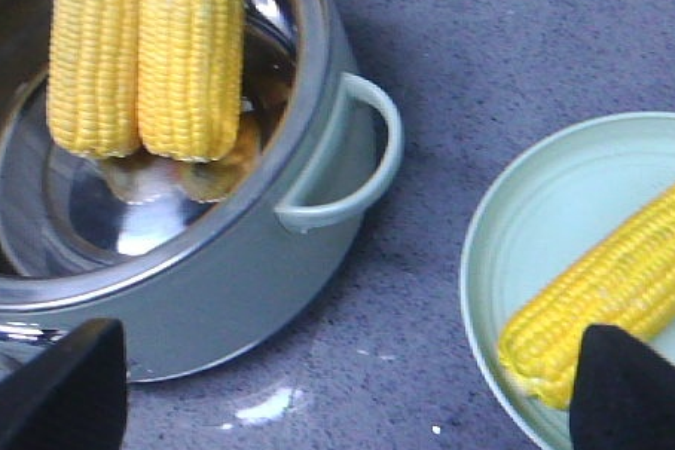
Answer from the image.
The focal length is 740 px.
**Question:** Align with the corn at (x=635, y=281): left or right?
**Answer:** Looks like right.

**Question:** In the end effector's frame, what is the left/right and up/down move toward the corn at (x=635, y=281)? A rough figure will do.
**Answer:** The gripper should go 13 cm right and 9 cm down.

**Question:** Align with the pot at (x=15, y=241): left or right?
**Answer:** Looks like left.

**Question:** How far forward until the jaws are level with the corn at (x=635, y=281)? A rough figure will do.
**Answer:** Approx. 20 cm.

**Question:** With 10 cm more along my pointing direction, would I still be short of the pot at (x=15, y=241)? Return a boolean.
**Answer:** true

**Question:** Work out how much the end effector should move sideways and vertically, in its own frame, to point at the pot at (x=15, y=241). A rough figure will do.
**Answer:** The sideways and vertical offset from the gripper's axis to the pot at (x=15, y=241) is 18 cm left and 10 cm down.

